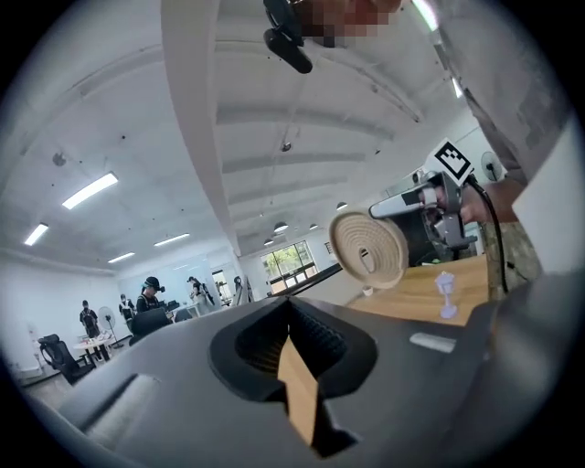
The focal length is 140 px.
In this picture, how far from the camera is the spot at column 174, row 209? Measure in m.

3.57

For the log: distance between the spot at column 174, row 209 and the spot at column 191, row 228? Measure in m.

1.46

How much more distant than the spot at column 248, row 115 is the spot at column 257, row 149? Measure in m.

1.14

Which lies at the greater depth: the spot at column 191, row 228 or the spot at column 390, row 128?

spot at column 191, row 228

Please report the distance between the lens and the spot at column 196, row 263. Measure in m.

4.65

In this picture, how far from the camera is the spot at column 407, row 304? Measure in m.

0.54

